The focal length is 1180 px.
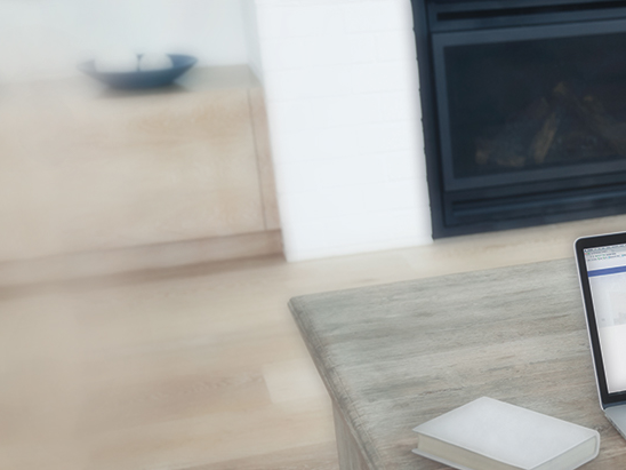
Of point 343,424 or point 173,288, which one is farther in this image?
point 173,288

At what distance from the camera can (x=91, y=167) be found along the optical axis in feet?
11.2

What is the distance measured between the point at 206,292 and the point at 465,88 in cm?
99

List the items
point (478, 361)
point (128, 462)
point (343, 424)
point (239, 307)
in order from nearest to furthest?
point (478, 361), point (343, 424), point (128, 462), point (239, 307)

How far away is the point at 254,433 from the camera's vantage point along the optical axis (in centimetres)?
241

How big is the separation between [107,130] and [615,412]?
94.8 inches

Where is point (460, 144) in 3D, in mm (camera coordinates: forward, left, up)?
(3606, -456, 278)

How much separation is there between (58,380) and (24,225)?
0.83m

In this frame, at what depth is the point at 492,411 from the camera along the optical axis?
1.18 meters

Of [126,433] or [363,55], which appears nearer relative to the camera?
[126,433]

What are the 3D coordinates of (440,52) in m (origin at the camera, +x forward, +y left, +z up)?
(3.46, -0.38, 0.54)

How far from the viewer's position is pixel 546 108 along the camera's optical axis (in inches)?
143

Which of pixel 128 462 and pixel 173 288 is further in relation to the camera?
pixel 173 288

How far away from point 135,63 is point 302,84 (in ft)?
1.71

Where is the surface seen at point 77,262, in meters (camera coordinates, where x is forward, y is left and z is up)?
(3.54, 0.69, -0.08)

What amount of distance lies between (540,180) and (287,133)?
0.83 m

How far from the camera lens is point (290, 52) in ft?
11.1

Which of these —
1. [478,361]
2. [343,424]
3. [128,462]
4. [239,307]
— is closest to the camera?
[478,361]

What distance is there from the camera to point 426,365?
1.36m

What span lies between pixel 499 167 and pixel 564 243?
0.33 meters

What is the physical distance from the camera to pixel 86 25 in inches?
144

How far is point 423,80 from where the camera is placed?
3504mm

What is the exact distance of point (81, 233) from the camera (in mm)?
3496
